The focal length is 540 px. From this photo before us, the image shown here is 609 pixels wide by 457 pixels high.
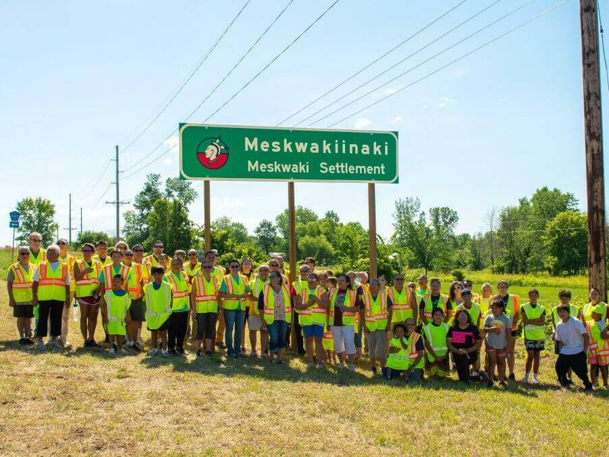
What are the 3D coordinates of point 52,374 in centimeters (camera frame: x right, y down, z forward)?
(-346, 200, 742)

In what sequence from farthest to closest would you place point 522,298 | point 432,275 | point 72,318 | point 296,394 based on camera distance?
1. point 432,275
2. point 522,298
3. point 72,318
4. point 296,394

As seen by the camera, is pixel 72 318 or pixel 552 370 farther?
pixel 72 318

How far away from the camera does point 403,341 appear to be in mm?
9091

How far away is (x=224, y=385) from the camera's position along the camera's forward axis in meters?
7.71

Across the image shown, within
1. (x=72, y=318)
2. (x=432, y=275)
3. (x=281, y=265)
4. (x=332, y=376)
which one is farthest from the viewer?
(x=432, y=275)

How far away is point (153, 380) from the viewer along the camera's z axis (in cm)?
767

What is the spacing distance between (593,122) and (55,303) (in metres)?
10.3

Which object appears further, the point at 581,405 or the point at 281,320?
the point at 281,320

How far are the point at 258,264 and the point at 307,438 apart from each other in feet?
74.4

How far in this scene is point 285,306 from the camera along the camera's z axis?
10028 millimetres

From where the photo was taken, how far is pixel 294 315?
11.1 metres

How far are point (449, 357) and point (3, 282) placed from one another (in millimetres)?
20767

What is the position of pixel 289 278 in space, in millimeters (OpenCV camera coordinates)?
(-340, 1119, 12044)

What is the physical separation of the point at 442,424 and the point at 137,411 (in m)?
3.68

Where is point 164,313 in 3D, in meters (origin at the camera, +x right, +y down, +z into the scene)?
(-2.45, 1.49, 9.43)

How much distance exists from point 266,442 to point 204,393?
171cm

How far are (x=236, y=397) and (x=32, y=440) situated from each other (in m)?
2.53

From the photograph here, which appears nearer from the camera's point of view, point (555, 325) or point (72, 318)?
point (555, 325)

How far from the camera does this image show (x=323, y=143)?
39.9ft

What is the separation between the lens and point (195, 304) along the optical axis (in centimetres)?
983

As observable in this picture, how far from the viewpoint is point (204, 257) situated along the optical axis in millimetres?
10586

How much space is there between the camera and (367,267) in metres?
26.6
